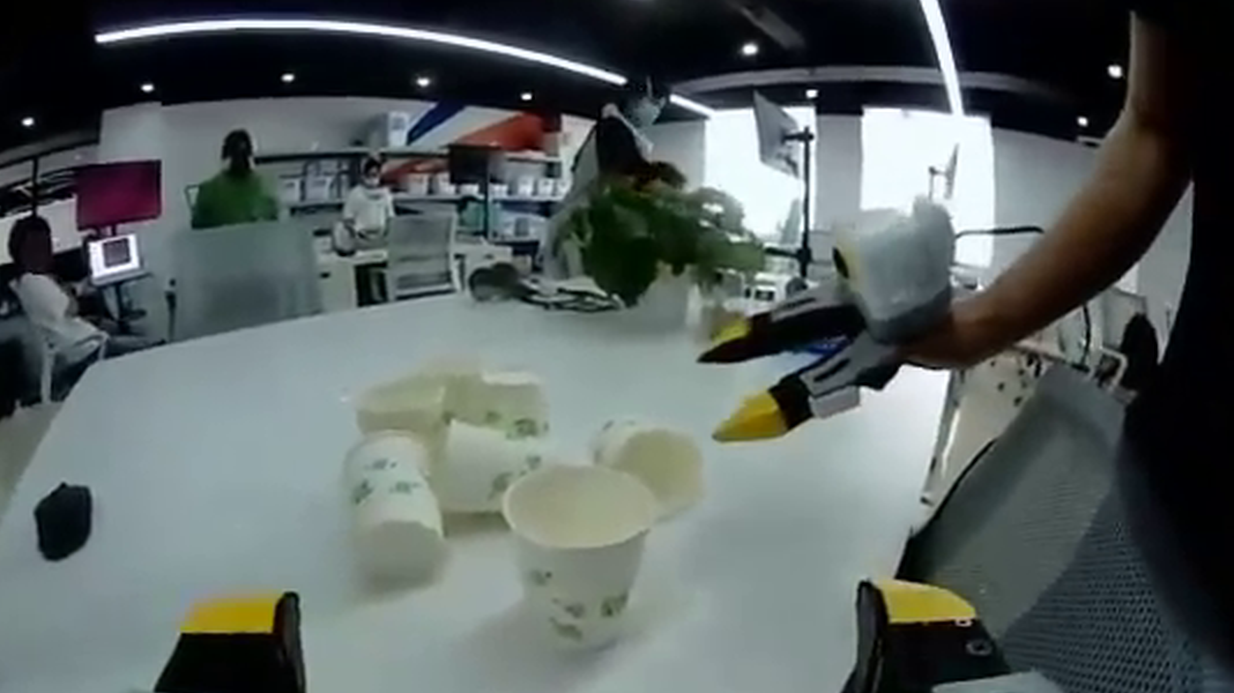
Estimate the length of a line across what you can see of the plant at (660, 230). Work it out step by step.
Physical size ≈ 31.4 cm
Edge pixels: (581, 250), (741, 211)
Size in the image = √((741 - 581)² + (250 - 211)²) = 165 px
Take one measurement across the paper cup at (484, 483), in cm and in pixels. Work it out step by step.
Physical size ≈ 5.8 cm
Edge pixels: (478, 513), (497, 432)
Size in the image = √((497 - 478)² + (513 - 432)²) = 83 px
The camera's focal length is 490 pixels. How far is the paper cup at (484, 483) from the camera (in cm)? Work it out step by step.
Distance from the camera = focal length × physical size / size in the image = 490 × 5.8 / 83 = 34.2 cm
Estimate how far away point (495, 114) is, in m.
5.681
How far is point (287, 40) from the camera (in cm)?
322.2
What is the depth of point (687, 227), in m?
0.845
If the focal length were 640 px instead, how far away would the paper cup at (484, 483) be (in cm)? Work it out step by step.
Distance from the camera = focal length × physical size / size in the image = 640 × 5.8 / 83 = 44.7 cm
